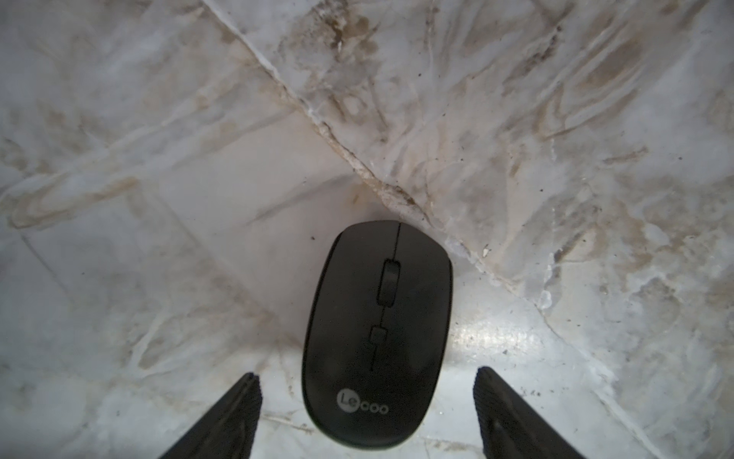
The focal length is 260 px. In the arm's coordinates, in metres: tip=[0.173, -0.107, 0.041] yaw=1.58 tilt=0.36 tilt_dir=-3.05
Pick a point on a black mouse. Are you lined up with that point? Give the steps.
Black mouse: at (378, 322)
Where the gripper would land: (363, 377)
Gap right in the picture: about 0.006 m
Gap up in the picture: about 0.018 m
Picture right, in the arm's axes = (cos(yaw), sin(yaw)) = (cos(1.58), sin(1.58)) = (-0.009, 1.000)
Picture up, in the arm's axes = (-sin(yaw), cos(yaw)) = (-1.000, -0.009)
Move = gap right * picture right + gap up * picture up = 0.006 * (-0.009, 1.000) + 0.018 * (-1.000, -0.009) = (-0.018, 0.006) m
Goal = tip + move = (0.173, -0.107) + (-0.018, 0.006) = (0.155, -0.101) m
Distance to move = sqrt((-0.018)^2 + 0.006^2) = 0.019 m
Lined up (within 0.02 m)? 0.019 < 0.02, so yes
